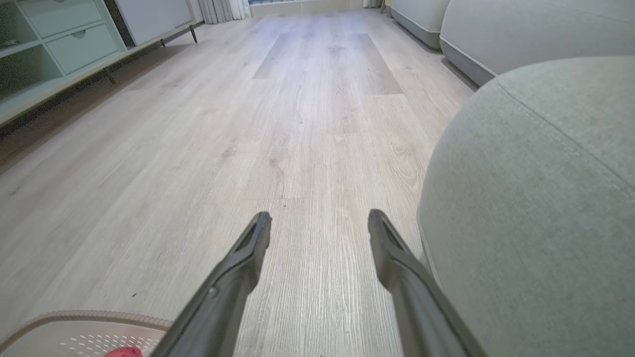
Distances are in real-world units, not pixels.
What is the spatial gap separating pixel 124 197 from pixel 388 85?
3.673 ft

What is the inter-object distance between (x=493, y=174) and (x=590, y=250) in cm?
9.3

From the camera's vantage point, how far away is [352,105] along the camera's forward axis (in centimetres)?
103.1

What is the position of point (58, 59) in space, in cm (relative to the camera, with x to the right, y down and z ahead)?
(-114.5, -53.1, 103.8)

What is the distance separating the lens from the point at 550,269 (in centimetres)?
15.6

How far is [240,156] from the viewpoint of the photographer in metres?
0.813

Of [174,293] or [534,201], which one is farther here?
[174,293]

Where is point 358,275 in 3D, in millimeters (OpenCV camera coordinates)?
(81, 186, 475)

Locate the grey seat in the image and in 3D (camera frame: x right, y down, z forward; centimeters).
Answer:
[536, 199], at (15.8, 1.5, 17.5)

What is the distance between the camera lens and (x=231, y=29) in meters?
2.585

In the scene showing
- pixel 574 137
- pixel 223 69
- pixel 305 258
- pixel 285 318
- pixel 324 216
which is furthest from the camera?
pixel 223 69

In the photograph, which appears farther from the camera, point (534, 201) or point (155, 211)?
point (155, 211)

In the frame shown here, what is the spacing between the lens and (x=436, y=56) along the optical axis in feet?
4.602

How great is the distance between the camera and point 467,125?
0.910 ft

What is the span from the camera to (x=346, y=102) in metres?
1.060

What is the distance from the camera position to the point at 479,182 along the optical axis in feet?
0.771

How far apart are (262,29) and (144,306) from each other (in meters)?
2.662

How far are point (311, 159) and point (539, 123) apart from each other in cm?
60.5
